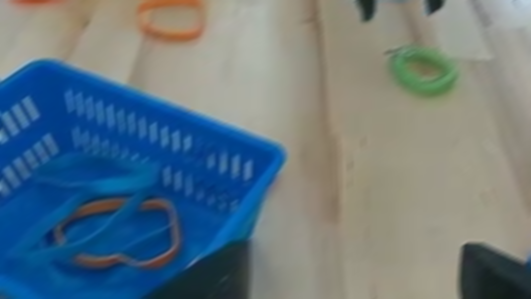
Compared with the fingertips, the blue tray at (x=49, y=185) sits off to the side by 15.7 cm left.
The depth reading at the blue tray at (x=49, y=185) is 28.4 cm.
